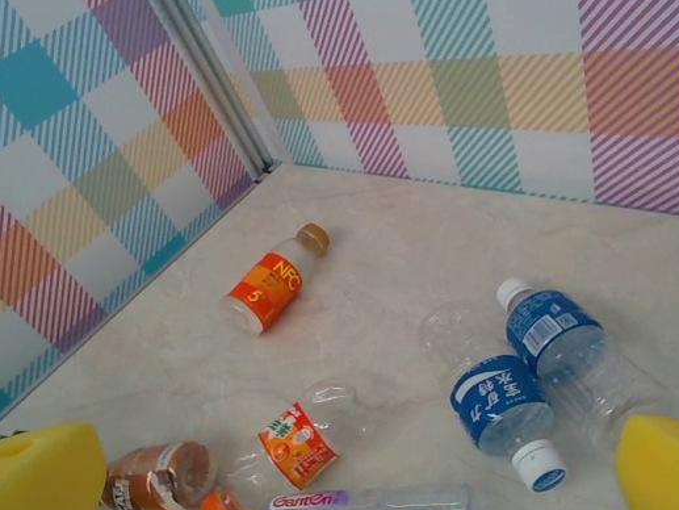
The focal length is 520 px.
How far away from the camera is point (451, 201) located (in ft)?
2.139

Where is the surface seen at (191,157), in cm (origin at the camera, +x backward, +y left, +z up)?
(-88.4, 25.3, 16.7)

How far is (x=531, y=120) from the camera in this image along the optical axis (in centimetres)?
55.1

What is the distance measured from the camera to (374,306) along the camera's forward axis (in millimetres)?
566

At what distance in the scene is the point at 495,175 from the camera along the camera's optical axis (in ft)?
2.089

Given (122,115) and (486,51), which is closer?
(486,51)

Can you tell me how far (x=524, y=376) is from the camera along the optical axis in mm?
376

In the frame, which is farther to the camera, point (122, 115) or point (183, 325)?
point (122, 115)

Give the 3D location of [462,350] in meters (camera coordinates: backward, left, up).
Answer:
(-0.419, -0.101, -0.078)

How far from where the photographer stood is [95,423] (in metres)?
0.600

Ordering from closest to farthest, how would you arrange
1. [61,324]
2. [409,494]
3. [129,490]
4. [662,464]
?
[662,464]
[409,494]
[129,490]
[61,324]

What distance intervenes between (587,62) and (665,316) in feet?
0.781

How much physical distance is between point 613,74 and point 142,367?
0.607 meters

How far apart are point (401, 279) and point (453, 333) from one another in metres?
0.152

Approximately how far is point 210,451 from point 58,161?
48.5cm

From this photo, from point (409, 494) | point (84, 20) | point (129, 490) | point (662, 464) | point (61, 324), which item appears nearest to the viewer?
point (662, 464)

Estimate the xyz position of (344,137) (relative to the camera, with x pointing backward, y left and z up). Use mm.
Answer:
(-779, -8, 177)

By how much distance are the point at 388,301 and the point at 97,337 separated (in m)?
0.431

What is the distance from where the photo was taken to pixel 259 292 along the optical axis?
57.2 cm

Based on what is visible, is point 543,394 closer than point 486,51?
Yes

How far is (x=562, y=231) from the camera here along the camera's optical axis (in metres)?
0.540

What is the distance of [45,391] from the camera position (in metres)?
0.682

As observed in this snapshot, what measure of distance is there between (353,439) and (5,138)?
60.4 cm
